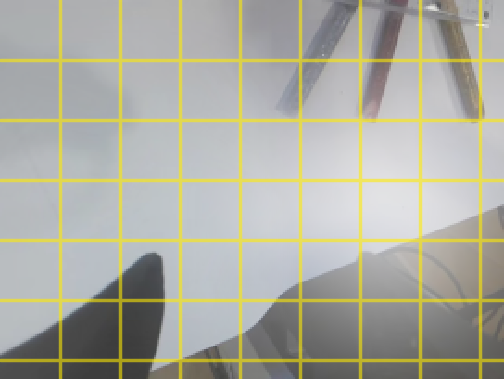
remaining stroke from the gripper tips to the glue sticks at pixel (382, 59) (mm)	243
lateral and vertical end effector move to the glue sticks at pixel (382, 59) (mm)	right by 106, up by 46
